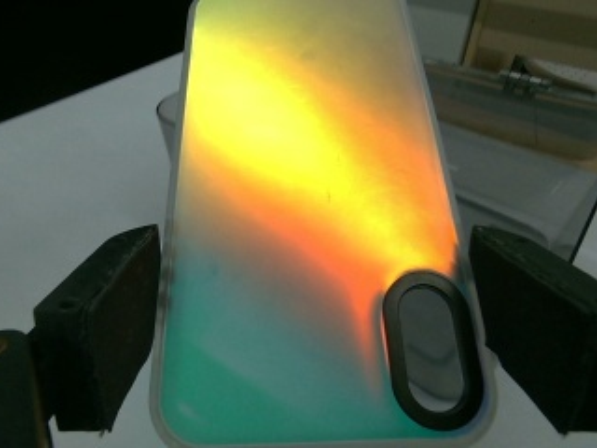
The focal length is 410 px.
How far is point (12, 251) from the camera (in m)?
0.298
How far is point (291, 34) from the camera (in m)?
0.133
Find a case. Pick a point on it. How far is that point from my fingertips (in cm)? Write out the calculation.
Where the fingertips would meet: at (311, 247), depth ~ 11.2 cm
Case: at (319, 351), depth ~ 8.7 cm
Forward = object depth - fingertip depth = 8.7 - 11.2 = -2.5 cm
Right of the fingertips ~ 0.0 cm
Down from the fingertips ~ 2.1 cm
Straight-line distance = sqrt(forward**2 + right**2 + down**2) = sqrt((-2.5)**2 + 0.0**2 + 2.1**2) = 3.3 cm
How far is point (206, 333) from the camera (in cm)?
8.8
